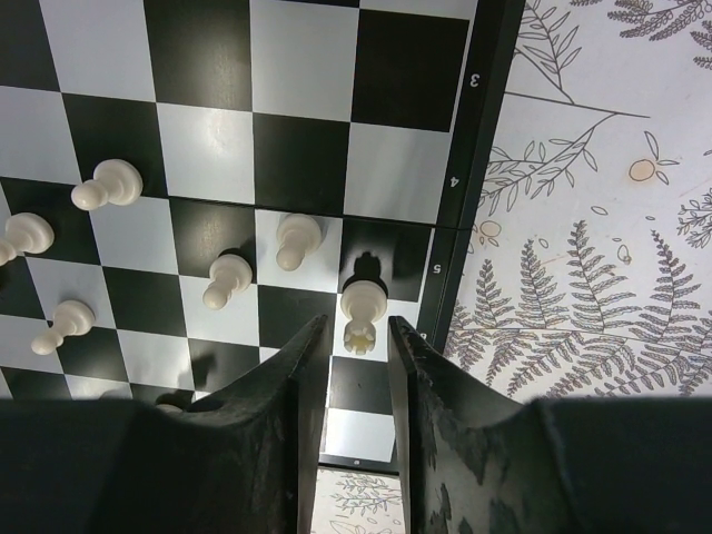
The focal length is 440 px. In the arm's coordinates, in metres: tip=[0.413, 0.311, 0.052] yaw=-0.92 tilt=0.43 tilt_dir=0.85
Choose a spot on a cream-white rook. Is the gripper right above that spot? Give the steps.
Cream-white rook: pixel (364, 300)
Where the gripper would land: (355, 328)
Offset right in the image ≈ 0.002 m
Offset up in the image ≈ 0.004 m
Image right, in the arm's axes = (cos(yaw), sin(yaw)) = (cos(-0.92), sin(-0.92)) = (0.606, -0.796)
Image up, in the arm's axes = (-sin(yaw), cos(yaw)) = (0.796, 0.606)
Move = offset right × image right + offset up × image up = 0.002 × (0.606, -0.796) + 0.004 × (0.796, 0.606) = (0.004, 0.001) m
Goal = tip + move = (0.413, 0.311) + (0.004, 0.001) = (0.417, 0.312) m
Length of the move = √(0.004² + 0.001²) = 0.004 m
Lined up (within 0.02 m)? 0.004 < 0.02, so yes
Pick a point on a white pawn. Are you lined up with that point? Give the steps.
White pawn: pixel (117, 184)
Where the gripper would land: (355, 328)
Offset right in the image ≈ -0.081 m
Offset up in the image ≈ 0.047 m
Image right, in the arm's axes = (cos(yaw), sin(yaw)) = (cos(-0.92), sin(-0.92)) = (0.606, -0.796)
Image up, in the arm's axes = (-sin(yaw), cos(yaw)) = (0.796, 0.606)
Move = offset right × image right + offset up × image up = -0.081 × (0.606, -0.796) + 0.047 × (0.796, 0.606) = (-0.012, 0.093) m
Goal = tip + move = (0.413, 0.311) + (-0.012, 0.093) = (0.401, 0.404) m
Length of the move = √((-0.012)² + 0.093²) = 0.094 m
Lined up (within 0.02 m)? 0.094 ≥ 0.02, so no
